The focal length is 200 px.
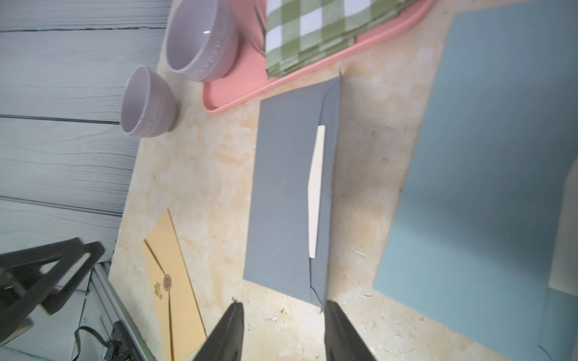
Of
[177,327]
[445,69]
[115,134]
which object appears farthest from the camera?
[115,134]

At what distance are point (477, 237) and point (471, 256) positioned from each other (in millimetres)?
13

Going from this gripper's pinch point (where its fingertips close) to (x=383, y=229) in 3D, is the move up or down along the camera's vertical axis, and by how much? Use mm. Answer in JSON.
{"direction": "up", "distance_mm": 20}

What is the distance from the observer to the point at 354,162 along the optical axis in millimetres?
192

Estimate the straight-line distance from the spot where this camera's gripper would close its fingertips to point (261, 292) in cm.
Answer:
15.6

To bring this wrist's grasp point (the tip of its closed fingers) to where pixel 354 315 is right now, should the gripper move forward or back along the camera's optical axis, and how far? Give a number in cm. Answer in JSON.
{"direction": "forward", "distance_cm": 8.4}

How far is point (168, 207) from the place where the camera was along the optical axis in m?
0.370

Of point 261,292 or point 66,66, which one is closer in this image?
point 261,292

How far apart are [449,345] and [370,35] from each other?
9.62 inches

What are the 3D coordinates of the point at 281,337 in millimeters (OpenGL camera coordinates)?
(-3, -145, -216)

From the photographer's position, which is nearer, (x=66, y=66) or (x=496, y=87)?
(x=496, y=87)

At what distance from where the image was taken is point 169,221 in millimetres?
361

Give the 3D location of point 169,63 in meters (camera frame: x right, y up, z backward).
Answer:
(-0.159, 0.166, -0.280)

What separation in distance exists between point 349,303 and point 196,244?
23.6 cm

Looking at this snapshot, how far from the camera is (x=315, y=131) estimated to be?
0.218 m

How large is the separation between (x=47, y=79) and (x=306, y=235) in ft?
1.881

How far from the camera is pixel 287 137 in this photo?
237mm

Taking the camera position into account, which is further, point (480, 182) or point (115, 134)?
point (115, 134)

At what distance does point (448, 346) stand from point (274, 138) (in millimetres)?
233

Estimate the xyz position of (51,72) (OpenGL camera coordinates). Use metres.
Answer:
(-0.455, 0.217, -0.395)

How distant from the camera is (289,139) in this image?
23.6 centimetres

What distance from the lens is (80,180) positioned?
0.471 metres

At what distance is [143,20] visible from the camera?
0.461 metres

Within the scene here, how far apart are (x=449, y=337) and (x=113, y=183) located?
67.8cm

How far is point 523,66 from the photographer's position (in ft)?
0.450

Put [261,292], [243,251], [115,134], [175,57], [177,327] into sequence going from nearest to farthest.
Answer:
[261,292] → [243,251] → [175,57] → [177,327] → [115,134]

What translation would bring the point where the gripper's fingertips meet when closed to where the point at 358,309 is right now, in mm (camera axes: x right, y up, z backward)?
(64, -46, -83)
